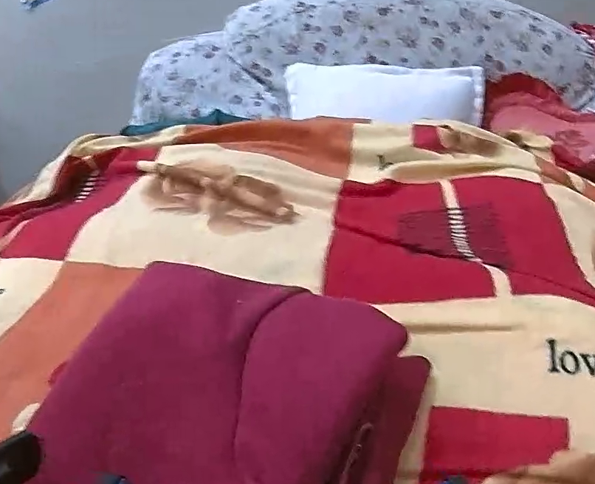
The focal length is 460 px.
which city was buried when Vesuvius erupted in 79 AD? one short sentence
Pompeii was buried by the eruption, along with nearby Herculaneum.
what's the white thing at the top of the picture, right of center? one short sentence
It's a white pillow.
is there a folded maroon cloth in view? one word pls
Yes
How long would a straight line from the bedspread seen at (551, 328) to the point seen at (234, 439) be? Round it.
It comes to 0.22 metres.
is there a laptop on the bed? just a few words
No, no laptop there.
